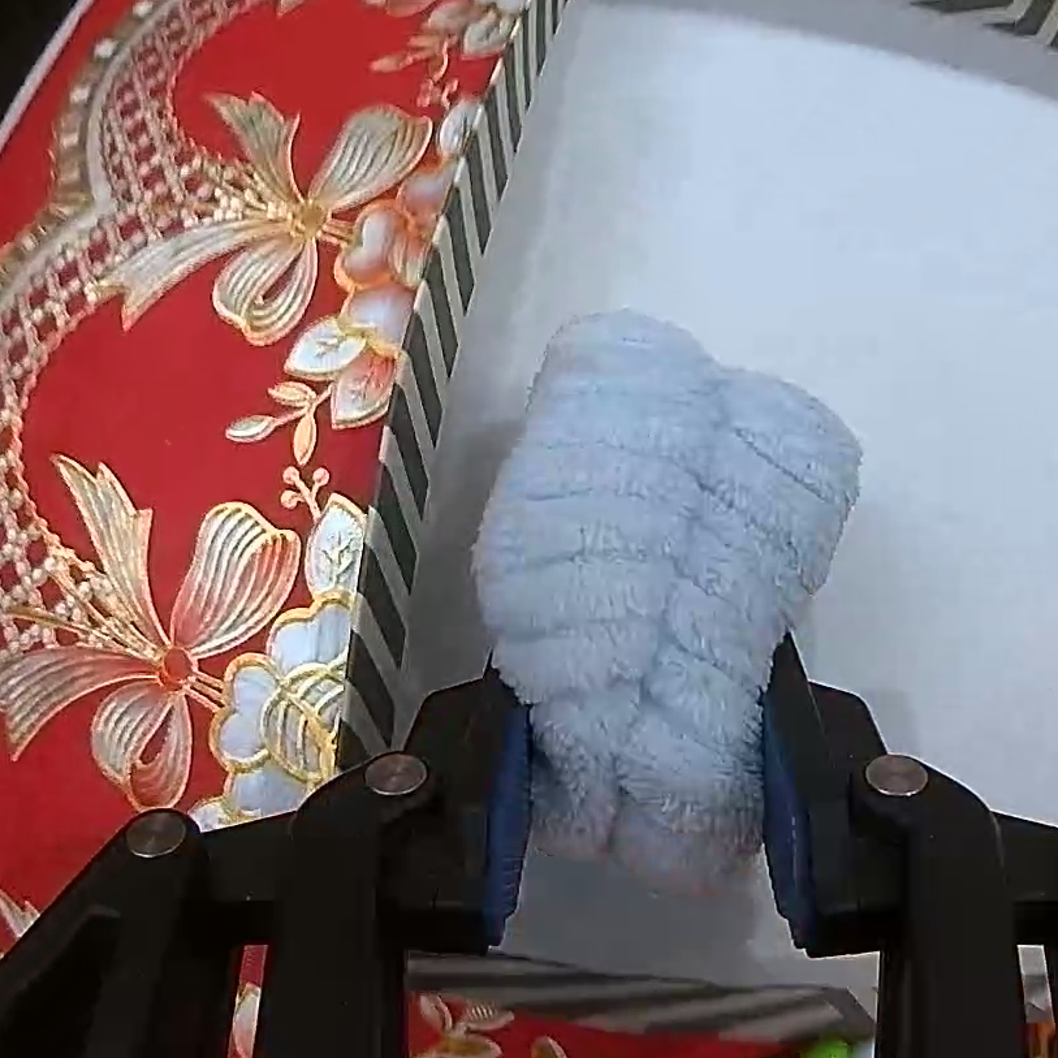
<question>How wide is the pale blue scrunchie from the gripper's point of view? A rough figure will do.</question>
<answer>around 4cm</answer>
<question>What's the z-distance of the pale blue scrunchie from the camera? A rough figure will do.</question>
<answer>around 11cm</answer>
